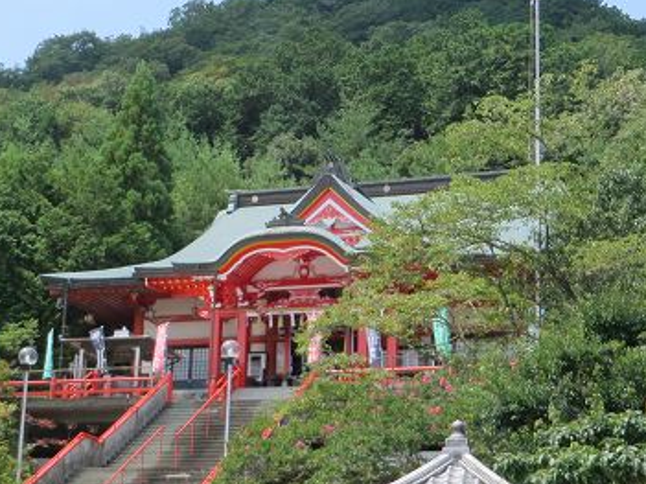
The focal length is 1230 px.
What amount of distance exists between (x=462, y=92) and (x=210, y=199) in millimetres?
18846

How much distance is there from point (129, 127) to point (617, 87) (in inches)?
1030

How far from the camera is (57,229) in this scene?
4006 cm

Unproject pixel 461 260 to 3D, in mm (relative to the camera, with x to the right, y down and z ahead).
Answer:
(2173, 295, 19599)

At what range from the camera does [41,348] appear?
1444 inches

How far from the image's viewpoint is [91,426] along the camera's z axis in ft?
95.6

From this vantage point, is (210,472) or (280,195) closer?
(210,472)

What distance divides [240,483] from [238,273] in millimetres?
13031

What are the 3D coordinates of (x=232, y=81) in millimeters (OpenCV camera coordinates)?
(-4971, -8779, 68346)

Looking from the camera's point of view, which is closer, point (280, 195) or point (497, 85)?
point (280, 195)

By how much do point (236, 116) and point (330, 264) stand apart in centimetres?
3699

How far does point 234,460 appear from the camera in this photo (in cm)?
1783

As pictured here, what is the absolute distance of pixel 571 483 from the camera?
34.7 feet

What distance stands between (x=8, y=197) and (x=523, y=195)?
26807mm

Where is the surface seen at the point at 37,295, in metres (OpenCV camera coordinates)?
(-9.02, 1.68, 38.68)

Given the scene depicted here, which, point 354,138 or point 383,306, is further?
point 354,138

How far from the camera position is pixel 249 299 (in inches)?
1227

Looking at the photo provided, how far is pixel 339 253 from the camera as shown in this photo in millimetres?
29099

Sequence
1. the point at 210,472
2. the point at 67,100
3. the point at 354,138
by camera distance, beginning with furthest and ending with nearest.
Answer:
the point at 67,100 → the point at 354,138 → the point at 210,472

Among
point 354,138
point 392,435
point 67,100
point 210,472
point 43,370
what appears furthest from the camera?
point 67,100

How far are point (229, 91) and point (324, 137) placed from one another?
9.71 meters

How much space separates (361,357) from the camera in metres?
21.8

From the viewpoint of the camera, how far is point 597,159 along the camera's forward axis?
20314 millimetres
